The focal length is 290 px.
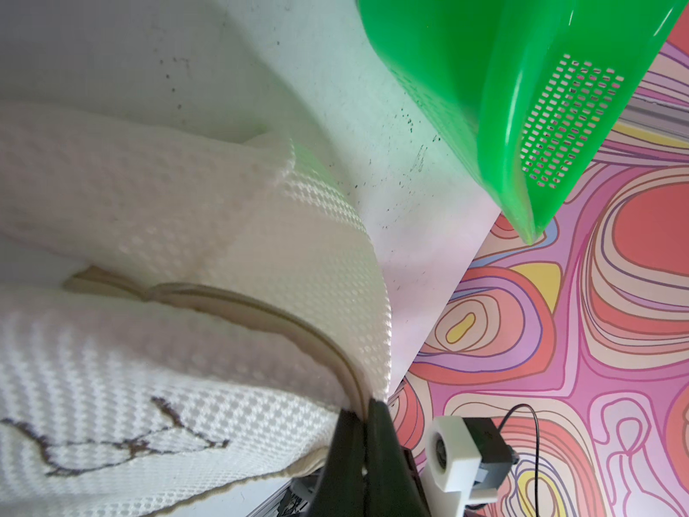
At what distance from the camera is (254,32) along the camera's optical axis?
10.8 cm

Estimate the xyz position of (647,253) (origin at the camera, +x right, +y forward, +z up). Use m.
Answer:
(0.555, 0.488, 0.009)

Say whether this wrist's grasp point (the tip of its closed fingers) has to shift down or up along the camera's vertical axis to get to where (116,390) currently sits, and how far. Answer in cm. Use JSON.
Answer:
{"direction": "up", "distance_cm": 1.8}

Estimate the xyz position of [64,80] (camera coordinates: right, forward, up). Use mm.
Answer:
(-76, 84, 46)

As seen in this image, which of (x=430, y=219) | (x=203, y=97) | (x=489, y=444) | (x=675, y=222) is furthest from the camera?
(x=675, y=222)

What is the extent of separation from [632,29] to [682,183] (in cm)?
36.9

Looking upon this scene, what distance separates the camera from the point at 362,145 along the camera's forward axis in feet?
0.598

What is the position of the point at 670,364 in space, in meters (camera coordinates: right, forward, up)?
(0.573, 0.466, -0.175)

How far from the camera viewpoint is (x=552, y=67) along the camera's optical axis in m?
0.324

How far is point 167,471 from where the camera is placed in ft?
0.380

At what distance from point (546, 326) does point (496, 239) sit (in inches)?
7.90

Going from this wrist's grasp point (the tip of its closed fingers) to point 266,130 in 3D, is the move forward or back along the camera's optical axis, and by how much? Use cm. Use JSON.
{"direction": "forward", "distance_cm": 3.6}

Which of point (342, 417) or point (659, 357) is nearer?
point (342, 417)

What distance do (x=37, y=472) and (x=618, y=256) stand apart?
74.5 centimetres

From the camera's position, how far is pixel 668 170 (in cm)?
47.2

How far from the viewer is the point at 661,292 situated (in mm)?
475

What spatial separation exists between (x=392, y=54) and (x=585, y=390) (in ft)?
2.289

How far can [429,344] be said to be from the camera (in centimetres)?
73.8

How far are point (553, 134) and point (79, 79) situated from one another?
0.416 metres

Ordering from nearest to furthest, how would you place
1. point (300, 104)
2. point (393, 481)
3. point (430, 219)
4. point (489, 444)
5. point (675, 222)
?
point (393, 481), point (300, 104), point (489, 444), point (430, 219), point (675, 222)

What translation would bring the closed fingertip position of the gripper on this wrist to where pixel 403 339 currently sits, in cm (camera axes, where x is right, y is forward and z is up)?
(10.0, 41.8, -8.6)

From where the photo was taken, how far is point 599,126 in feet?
1.008

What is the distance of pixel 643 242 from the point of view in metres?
0.492

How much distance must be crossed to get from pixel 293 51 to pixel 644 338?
710 millimetres

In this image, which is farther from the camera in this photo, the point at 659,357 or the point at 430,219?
the point at 659,357

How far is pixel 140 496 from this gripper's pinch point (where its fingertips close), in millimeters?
101
